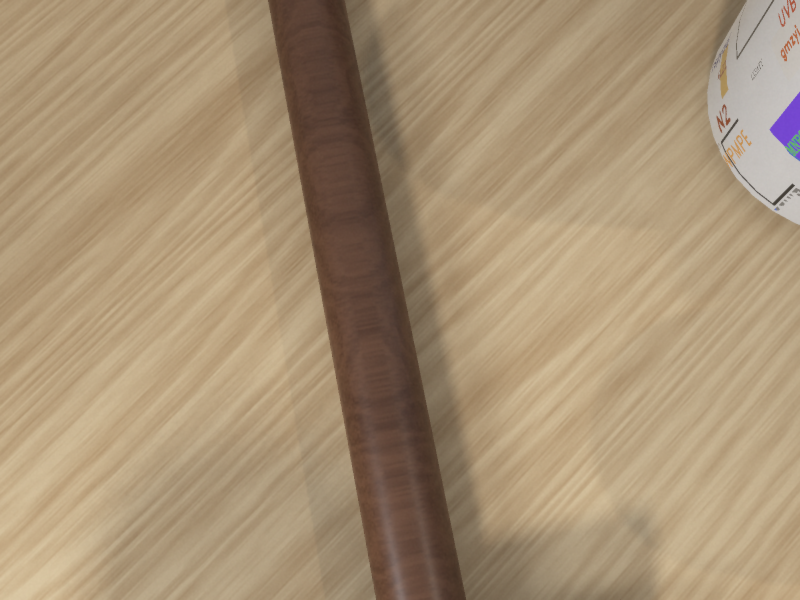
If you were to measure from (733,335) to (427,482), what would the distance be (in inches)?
4.30

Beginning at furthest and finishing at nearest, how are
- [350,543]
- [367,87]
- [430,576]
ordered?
[367,87] > [350,543] > [430,576]

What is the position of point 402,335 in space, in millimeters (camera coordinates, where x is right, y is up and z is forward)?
(1, -10, 288)

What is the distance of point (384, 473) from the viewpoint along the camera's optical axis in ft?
0.900

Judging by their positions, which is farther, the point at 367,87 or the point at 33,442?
the point at 367,87

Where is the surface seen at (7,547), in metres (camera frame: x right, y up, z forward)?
(-0.119, -0.075, 0.297)

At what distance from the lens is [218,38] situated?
338 mm

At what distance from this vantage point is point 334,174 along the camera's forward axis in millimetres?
297

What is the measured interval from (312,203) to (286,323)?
40mm

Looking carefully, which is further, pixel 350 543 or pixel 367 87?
pixel 367 87

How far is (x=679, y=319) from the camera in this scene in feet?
1.013

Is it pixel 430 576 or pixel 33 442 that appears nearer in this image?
pixel 430 576

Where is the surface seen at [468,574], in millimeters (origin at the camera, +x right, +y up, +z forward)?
(20, -81, 291)

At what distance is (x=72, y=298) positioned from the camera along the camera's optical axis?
0.316 metres

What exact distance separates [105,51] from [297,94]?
0.259 feet

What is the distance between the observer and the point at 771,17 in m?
0.261

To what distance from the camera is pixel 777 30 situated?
0.258m

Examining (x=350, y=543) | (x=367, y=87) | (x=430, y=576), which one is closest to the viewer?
(x=430, y=576)

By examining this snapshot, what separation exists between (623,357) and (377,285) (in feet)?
0.267

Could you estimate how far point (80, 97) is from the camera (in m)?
0.334

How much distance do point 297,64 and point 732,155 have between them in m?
0.140

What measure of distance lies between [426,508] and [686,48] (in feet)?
0.587

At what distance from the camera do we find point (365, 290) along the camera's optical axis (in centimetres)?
28.8
